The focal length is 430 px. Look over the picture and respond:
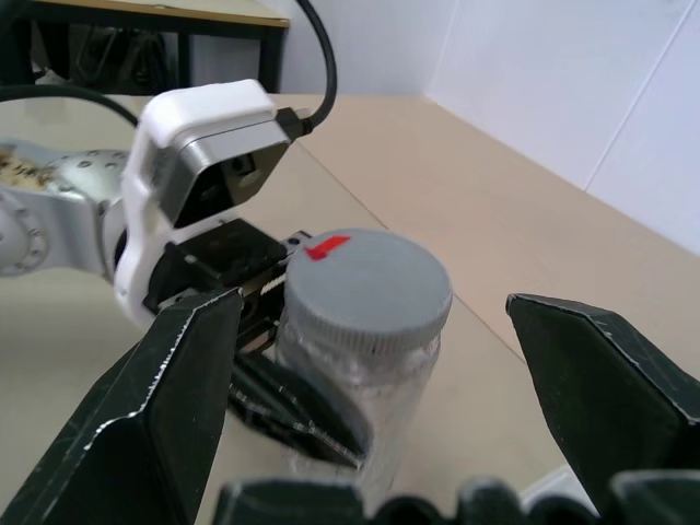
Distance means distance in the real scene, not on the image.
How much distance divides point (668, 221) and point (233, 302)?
0.687 meters

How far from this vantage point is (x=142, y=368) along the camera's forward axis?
6.3 cm

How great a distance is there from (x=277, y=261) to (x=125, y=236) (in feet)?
0.254

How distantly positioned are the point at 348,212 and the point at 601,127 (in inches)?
17.04

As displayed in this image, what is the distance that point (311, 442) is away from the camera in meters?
0.130

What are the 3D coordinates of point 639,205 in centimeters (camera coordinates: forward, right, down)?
(60.8, 43.1, -8.1)

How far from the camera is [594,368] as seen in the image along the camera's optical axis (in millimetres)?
72

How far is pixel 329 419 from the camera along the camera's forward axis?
0.433 feet

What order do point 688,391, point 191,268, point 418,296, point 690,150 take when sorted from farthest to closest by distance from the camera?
point 690,150 → point 191,268 → point 418,296 → point 688,391

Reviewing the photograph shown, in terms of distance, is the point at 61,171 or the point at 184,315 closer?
the point at 184,315

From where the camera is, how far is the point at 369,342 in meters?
0.115

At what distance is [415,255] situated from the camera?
0.462ft

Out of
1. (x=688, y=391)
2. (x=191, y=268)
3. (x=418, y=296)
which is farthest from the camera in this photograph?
(x=191, y=268)

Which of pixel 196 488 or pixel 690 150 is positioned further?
pixel 690 150

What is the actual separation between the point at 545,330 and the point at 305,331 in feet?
0.206

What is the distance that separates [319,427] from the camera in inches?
5.15

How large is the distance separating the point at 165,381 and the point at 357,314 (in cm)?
6.1

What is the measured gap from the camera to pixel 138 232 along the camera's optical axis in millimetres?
164

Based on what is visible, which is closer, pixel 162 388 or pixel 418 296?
pixel 162 388

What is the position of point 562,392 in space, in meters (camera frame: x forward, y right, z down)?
(0.081, 0.043, 0.025)

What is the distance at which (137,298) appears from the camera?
0.177 metres

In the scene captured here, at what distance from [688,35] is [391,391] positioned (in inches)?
26.26

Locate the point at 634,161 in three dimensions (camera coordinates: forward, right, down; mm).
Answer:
(603, 421, -142)
